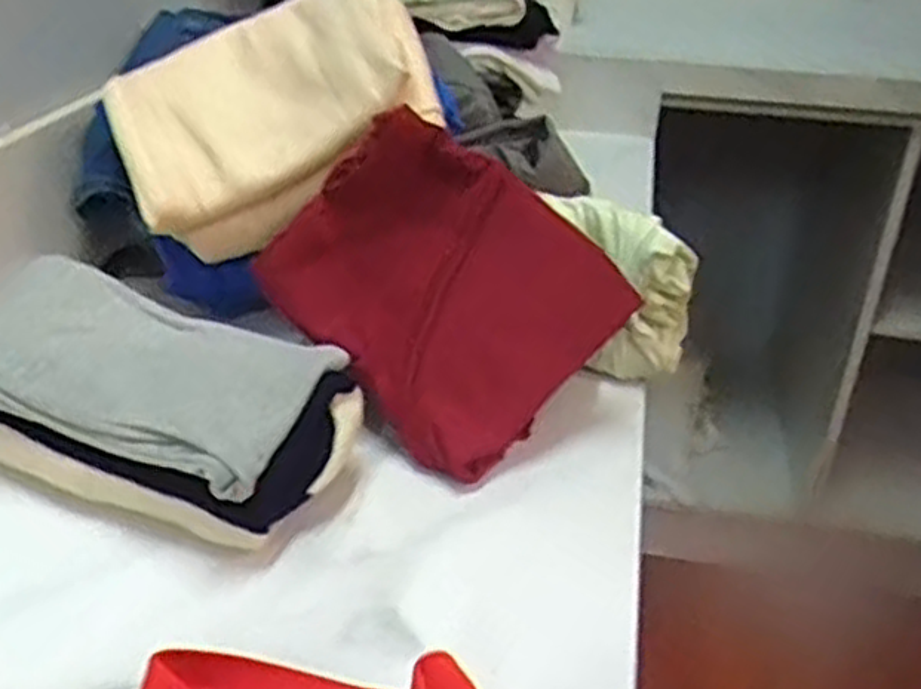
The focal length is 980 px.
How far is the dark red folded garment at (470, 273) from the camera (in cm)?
64.5
